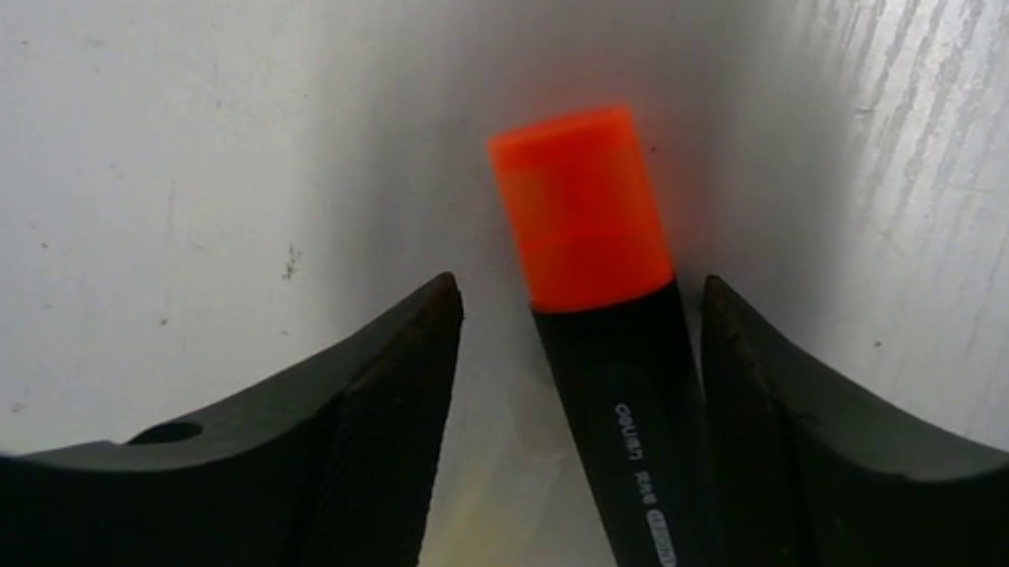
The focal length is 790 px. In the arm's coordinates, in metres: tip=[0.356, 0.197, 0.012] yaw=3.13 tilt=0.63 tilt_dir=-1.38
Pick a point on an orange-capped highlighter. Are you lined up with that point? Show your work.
Orange-capped highlighter: pixel (572, 206)
Going straight down, the gripper lands at: (578, 294)
Offset right in the picture ≈ 0.002 m
Offset up in the picture ≈ 0.021 m
Picture right, in the arm's axes = (cos(yaw), sin(yaw)) = (cos(3.13), sin(3.13)) = (-1.000, 0.012)
Picture up, in the arm's axes = (-sin(yaw), cos(yaw)) = (-0.012, -1.000)
Move = offset right · picture right + offset up · picture up = 0.002 · (-1.000, 0.012) + 0.021 · (-0.012, -1.000) = (-0.002, -0.021) m
New position = tip + move = (0.356, 0.197) + (-0.002, -0.021) = (0.354, 0.176) m
Distance to move = √((-0.002)² + (-0.021)²) = 0.021 m
Lined up (within 0.02 m)? 0.021 ≥ 0.02, so no
